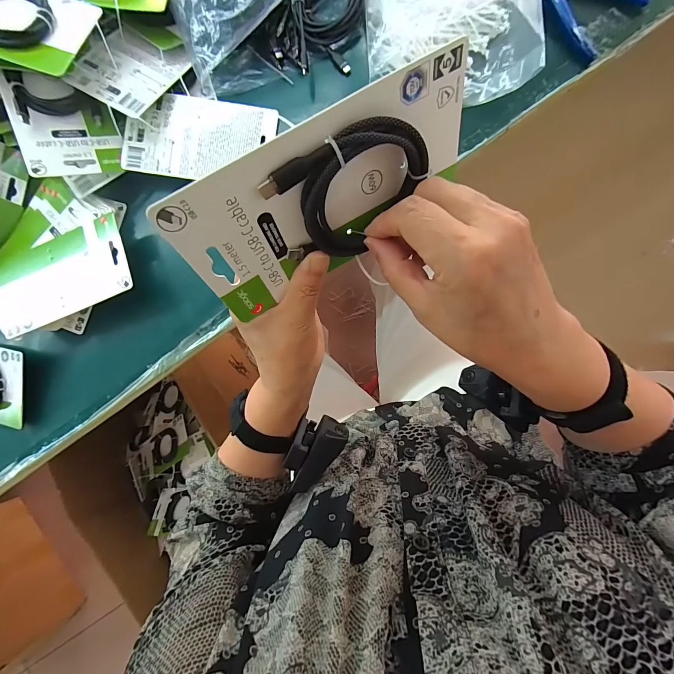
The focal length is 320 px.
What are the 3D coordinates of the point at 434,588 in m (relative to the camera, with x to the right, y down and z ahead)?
(0.059, 0.153, 0.197)

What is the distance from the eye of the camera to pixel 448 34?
14.14 inches

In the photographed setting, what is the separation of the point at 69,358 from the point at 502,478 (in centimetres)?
51.9

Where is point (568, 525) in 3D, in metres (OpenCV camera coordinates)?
(0.148, 0.120, 0.207)

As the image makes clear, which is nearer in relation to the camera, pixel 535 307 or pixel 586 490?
pixel 535 307

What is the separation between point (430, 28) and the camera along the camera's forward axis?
0.358 m

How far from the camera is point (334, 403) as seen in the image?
22.04 inches

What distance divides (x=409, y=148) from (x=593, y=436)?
247 millimetres

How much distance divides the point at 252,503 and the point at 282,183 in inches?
11.03

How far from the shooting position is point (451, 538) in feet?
0.722

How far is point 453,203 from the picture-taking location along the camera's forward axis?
16.4 centimetres

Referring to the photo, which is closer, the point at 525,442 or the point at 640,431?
the point at 640,431

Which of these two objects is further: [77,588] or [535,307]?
[77,588]

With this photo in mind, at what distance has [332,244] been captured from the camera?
203 millimetres

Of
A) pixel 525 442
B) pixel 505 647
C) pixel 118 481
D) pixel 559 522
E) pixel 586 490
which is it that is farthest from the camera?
pixel 118 481

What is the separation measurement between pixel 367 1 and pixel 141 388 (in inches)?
21.16

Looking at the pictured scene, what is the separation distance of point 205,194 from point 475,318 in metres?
0.147

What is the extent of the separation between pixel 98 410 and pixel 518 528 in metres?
0.461

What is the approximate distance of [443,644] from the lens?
6.36 inches

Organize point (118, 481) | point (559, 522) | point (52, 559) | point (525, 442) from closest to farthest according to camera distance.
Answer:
point (559, 522)
point (525, 442)
point (118, 481)
point (52, 559)

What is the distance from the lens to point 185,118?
401 mm

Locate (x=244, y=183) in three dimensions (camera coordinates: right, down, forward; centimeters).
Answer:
(-4.6, -7.6, 16.1)

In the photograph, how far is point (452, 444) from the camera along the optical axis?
289 millimetres
